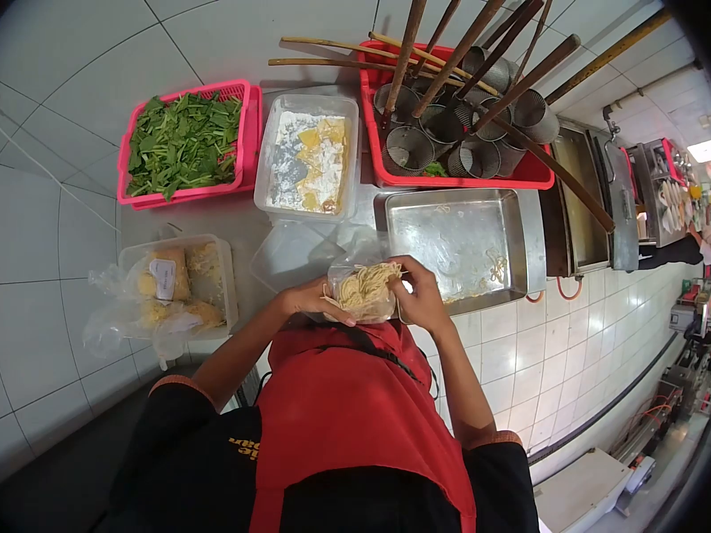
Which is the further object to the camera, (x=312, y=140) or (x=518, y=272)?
(x=518, y=272)

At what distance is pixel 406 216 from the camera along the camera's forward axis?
24.25 inches

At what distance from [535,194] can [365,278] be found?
0.582 meters

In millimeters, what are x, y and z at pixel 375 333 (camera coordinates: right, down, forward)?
(37, 122, 488)

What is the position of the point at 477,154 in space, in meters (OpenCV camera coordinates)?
(0.312, -0.281, 0.597)

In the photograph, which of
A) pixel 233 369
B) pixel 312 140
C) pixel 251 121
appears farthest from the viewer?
pixel 251 121

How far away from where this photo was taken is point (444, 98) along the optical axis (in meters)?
0.511

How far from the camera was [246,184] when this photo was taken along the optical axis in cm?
54.8

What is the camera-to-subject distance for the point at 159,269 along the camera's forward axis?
0.476 meters

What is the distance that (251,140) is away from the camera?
559mm

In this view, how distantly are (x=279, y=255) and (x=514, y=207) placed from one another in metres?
0.581

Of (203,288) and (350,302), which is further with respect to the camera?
(203,288)

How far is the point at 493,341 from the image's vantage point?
153.2 centimetres

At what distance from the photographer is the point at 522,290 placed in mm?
597

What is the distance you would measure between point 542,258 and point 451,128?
0.450m

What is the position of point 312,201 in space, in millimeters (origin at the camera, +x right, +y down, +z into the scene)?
(-81, -124, 506)

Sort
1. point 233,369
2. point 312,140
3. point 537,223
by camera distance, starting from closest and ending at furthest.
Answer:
point 233,369
point 312,140
point 537,223

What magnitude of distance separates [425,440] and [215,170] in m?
0.612

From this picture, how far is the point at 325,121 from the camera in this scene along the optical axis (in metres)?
0.505

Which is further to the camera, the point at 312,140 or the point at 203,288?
the point at 203,288

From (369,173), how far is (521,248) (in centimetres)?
41.8

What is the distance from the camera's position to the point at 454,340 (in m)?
0.412

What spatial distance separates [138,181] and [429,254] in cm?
72.7
